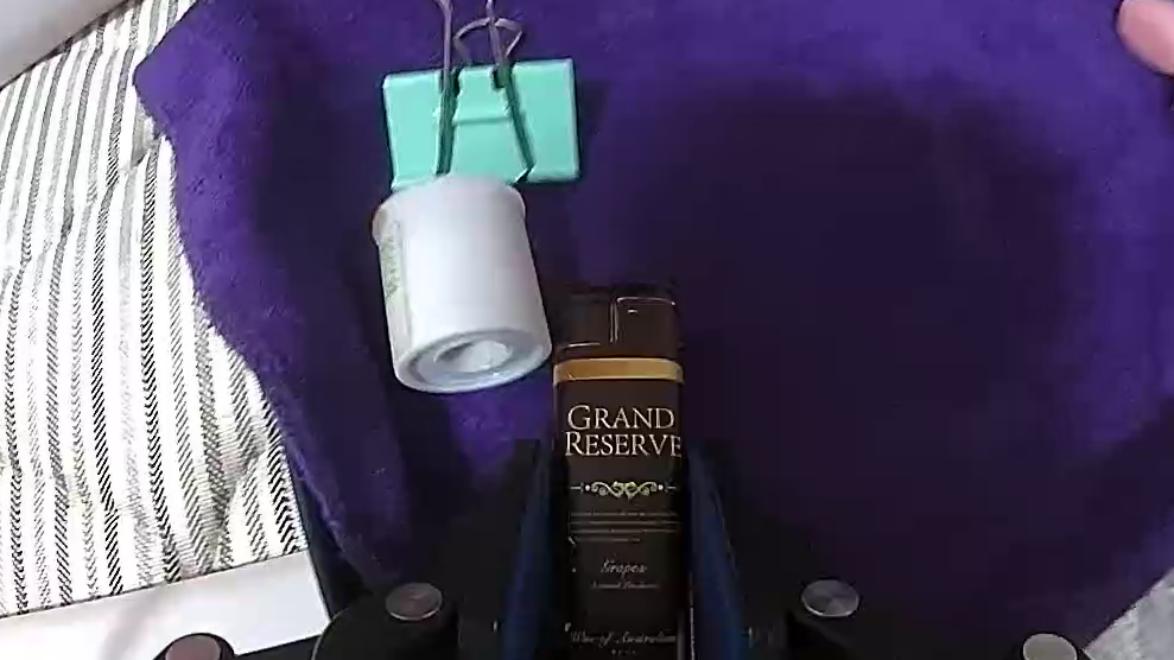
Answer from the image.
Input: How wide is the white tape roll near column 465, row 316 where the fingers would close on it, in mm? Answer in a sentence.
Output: The estimated width of the white tape roll near column 465, row 316 is 27 millimeters.
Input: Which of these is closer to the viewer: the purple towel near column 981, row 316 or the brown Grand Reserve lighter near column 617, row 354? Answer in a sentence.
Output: Of the purple towel near column 981, row 316 and the brown Grand Reserve lighter near column 617, row 354, the one in front from the camera's view is the brown Grand Reserve lighter.
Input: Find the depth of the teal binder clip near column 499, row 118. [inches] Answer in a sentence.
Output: Along the camera's viewing axis, the teal binder clip near column 499, row 118 is 6.1 inches out.
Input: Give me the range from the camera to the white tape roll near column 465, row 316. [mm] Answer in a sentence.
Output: The range from the camera to the white tape roll near column 465, row 316 is 119 millimeters.
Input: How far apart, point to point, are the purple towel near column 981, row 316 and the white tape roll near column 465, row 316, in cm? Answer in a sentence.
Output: A straight line from the purple towel near column 981, row 316 to the white tape roll near column 465, row 316 would be 11.0 centimeters long.
